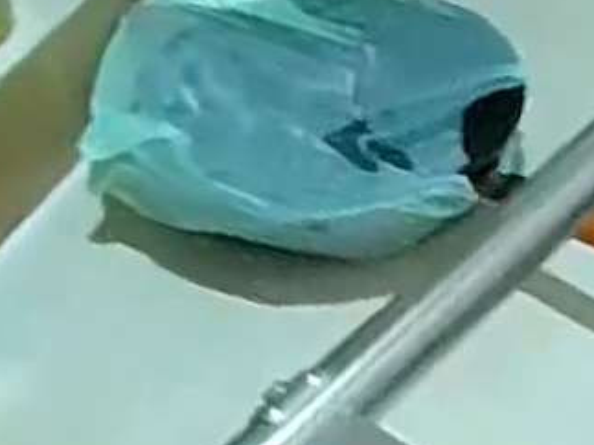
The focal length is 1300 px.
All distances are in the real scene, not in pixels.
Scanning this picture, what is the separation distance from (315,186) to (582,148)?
25.05 inches

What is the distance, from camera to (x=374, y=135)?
1265mm

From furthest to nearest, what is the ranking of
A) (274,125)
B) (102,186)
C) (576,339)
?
(274,125) → (102,186) → (576,339)

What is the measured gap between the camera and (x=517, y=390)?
1009 millimetres

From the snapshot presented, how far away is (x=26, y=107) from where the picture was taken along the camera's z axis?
120.5 cm

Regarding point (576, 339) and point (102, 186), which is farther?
point (102, 186)

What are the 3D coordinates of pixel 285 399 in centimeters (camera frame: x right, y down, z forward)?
(-0.4, 6.5, 47.7)

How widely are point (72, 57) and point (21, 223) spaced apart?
0.164 metres

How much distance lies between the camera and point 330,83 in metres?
1.283

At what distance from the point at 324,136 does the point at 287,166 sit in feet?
0.181

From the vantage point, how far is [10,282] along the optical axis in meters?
1.162

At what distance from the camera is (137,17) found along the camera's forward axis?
1.257m

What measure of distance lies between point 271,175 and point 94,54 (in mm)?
214

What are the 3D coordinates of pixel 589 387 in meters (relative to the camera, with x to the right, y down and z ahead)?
(0.229, 0.128, 1.007)

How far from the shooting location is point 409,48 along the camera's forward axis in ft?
4.261

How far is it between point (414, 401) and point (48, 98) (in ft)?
1.536

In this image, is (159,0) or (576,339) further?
(159,0)

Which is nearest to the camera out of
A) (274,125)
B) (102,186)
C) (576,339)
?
(576,339)

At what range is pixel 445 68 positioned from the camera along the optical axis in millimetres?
1299

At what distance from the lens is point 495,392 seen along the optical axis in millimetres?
1008

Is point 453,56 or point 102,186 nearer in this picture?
point 102,186

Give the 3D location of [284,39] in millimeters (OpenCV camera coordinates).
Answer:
(-12, -181, 1286)

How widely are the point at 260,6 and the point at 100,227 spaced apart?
10.65 inches
